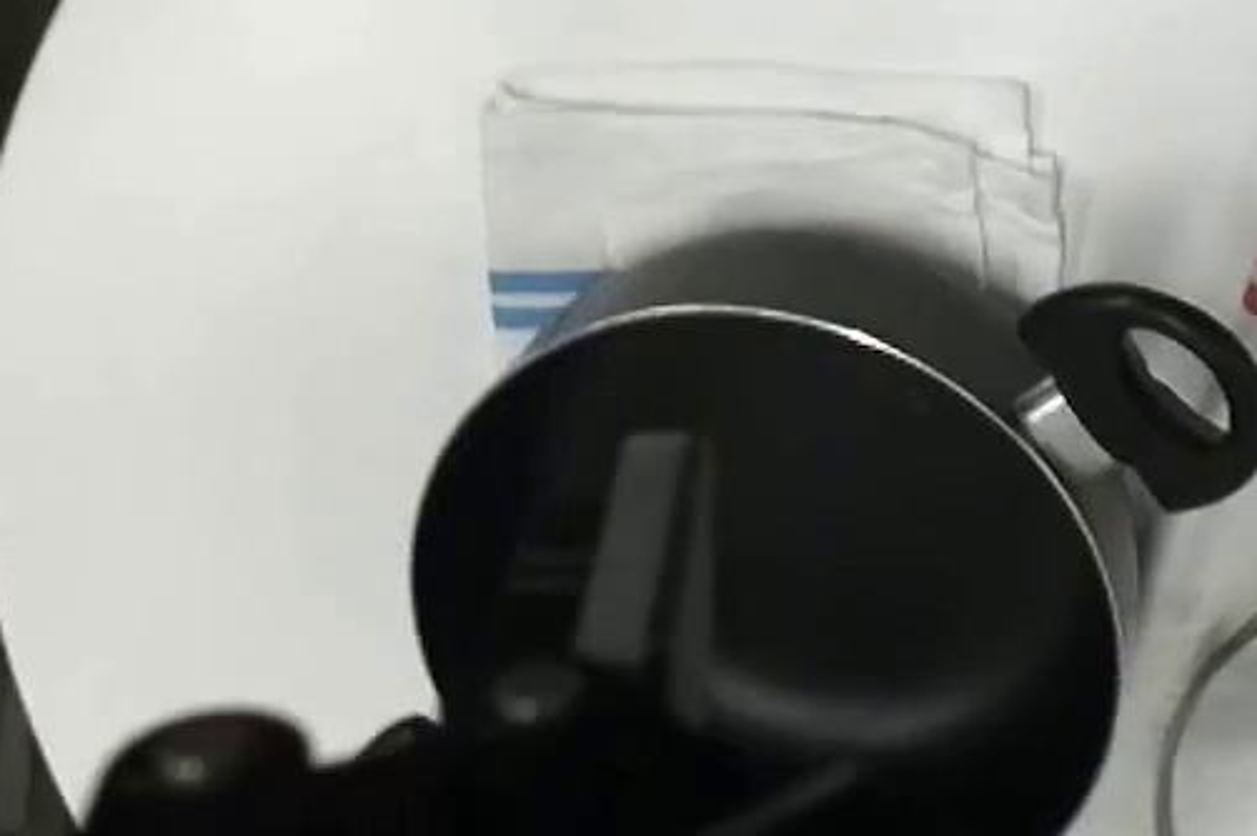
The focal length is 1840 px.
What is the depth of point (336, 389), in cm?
73.8
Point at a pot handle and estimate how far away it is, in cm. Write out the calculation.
Position in the image: (1195, 454)
Endpoints: (1066, 290), (1254, 478)
Span in the image = sqrt((1254 - 1066)^2 + (478 - 290)^2) = 266 px
Real span ≈ 7.8 cm
Distance = focal length * real span / span in the image = 1840 * 7.8 / 266 = 54.0 cm
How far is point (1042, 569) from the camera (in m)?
0.600
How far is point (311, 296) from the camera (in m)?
0.724
